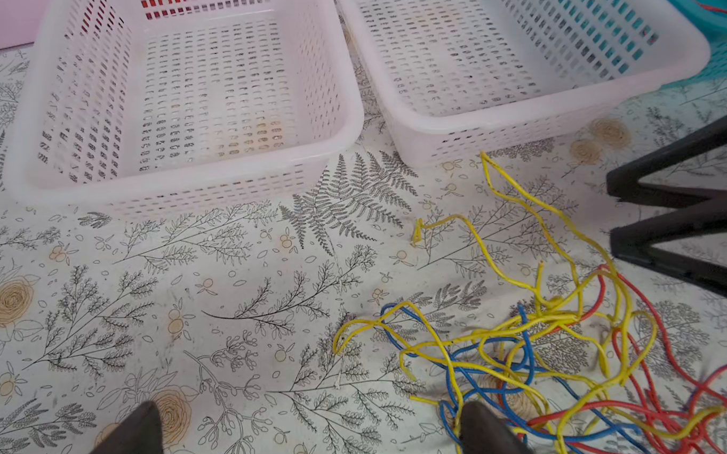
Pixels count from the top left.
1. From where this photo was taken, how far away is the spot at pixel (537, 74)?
The depth is 43.7 cm.
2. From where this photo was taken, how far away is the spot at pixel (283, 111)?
The depth is 38.9 cm.
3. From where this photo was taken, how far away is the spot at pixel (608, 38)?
The depth is 37.5 cm.
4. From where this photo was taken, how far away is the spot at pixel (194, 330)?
The depth is 28.9 cm.
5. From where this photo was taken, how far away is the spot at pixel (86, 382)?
The depth is 26.3 cm.
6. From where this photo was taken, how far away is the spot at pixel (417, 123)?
The depth is 26.4 cm.
